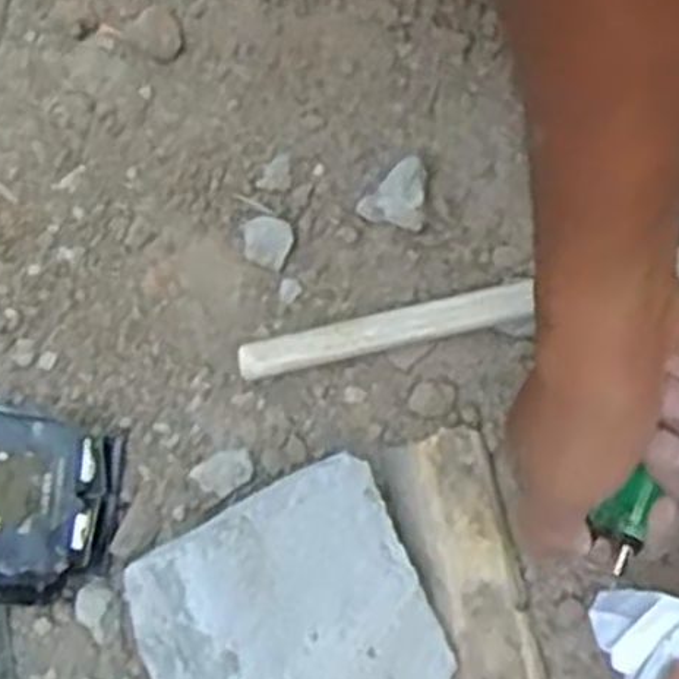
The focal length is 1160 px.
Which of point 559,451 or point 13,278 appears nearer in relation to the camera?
point 559,451

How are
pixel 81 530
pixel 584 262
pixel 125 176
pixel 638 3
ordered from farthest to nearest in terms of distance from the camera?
pixel 125 176, pixel 81 530, pixel 584 262, pixel 638 3

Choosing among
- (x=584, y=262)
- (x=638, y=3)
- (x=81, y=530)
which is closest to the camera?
(x=638, y=3)

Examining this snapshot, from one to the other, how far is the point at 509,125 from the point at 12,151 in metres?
0.24

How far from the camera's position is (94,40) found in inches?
22.26

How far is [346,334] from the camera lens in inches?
20.15

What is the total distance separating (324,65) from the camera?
1.831 feet

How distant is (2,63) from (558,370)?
323 mm

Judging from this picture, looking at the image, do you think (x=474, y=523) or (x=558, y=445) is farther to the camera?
(x=474, y=523)

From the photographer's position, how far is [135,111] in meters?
0.56

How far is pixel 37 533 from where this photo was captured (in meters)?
0.50

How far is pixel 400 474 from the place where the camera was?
514 millimetres

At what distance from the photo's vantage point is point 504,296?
502mm

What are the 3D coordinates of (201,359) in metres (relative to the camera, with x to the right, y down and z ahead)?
(-0.063, 0.009, 0.534)

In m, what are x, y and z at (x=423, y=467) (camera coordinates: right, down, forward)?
(0.037, 0.056, 0.511)

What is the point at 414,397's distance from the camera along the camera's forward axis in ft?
1.68

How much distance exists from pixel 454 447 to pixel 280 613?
112mm

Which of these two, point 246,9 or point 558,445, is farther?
point 246,9

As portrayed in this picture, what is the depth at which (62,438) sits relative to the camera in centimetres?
50.4

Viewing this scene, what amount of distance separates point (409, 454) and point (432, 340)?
0.05 m

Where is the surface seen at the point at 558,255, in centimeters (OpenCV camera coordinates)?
(7.6, -2.9, 39.9)

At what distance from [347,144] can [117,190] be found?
0.367 ft

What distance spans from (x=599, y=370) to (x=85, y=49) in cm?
30.6
